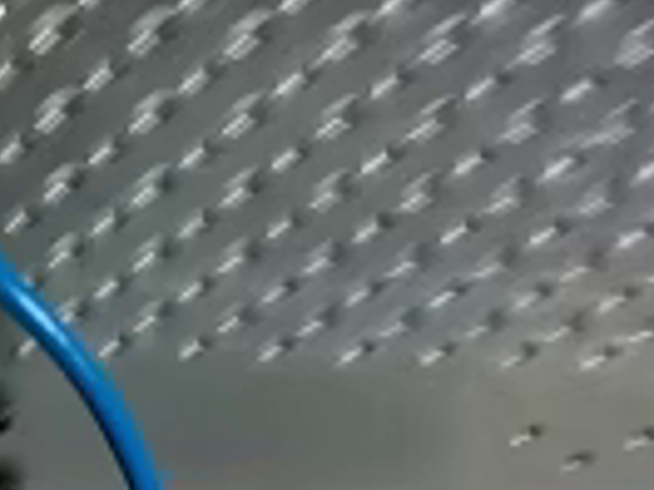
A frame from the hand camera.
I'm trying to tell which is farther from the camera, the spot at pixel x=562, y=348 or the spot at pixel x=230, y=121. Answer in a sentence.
Comparing how far the spot at pixel x=562, y=348 and the spot at pixel x=230, y=121 are from the camera, the farther is the spot at pixel x=562, y=348.
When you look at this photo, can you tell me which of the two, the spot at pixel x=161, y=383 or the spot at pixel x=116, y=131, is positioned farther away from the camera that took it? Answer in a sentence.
Of the two, the spot at pixel x=161, y=383 and the spot at pixel x=116, y=131, the farther is the spot at pixel x=161, y=383.
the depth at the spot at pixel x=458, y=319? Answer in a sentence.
The spot at pixel x=458, y=319 appears at a camera distance of 14.4 inches.
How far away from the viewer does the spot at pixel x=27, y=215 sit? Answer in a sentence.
The depth at the spot at pixel x=27, y=215 is 13.4 inches.
